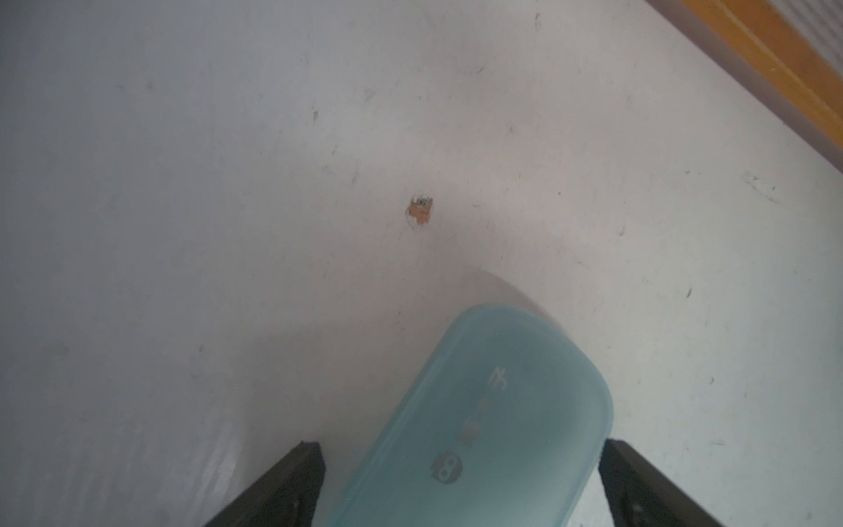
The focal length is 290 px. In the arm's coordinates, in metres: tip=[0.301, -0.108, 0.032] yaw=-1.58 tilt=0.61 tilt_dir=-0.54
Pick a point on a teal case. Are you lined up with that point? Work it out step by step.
Teal case: at (487, 449)
Where the gripper would land if it went straight down: (435, 432)
Offset right in the picture ≈ 0.020 m
Offset up in the picture ≈ -0.008 m
Picture right, in the arm's axes = (cos(yaw), sin(yaw)) = (cos(-1.58), sin(-1.58)) = (-0.009, -1.000)
Picture up, in the arm's axes = (-sin(yaw), cos(yaw)) = (1.000, -0.009)
Move = offset right × picture right + offset up × picture up = 0.020 × (-0.009, -1.000) + (-0.008) × (1.000, -0.009) = (-0.008, -0.020) m
New position = tip + move = (0.301, -0.108) + (-0.008, -0.020) = (0.293, -0.128) m
Distance to move = √((-0.008)² + (-0.020)²) = 0.022 m
Lined up (within 0.02 m)? 0.022 ≥ 0.02, so no
